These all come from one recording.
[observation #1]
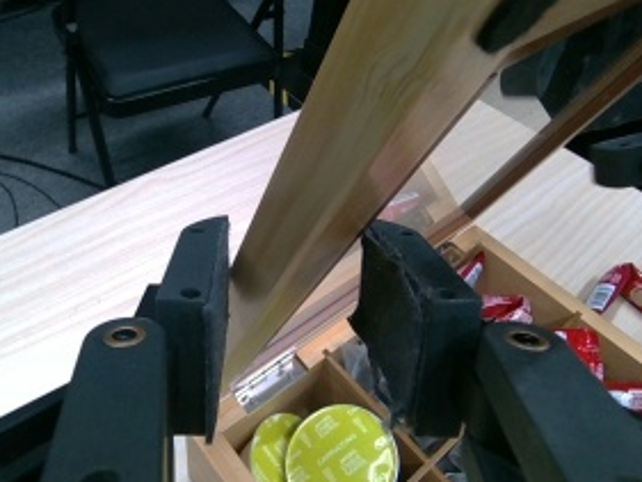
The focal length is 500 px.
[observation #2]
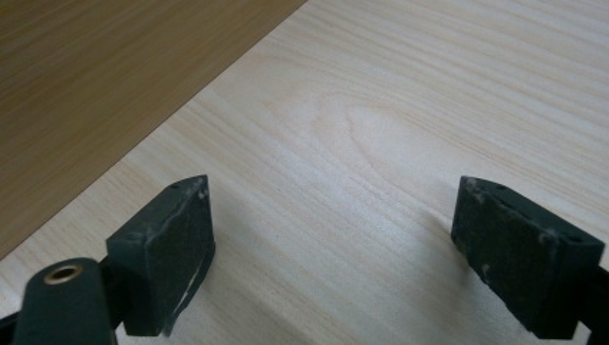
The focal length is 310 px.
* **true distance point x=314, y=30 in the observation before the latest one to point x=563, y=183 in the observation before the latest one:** 125.2 cm
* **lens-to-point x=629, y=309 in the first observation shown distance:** 42.3 cm
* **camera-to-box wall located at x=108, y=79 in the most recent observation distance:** 9.7 cm
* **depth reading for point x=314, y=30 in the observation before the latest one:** 157.6 cm
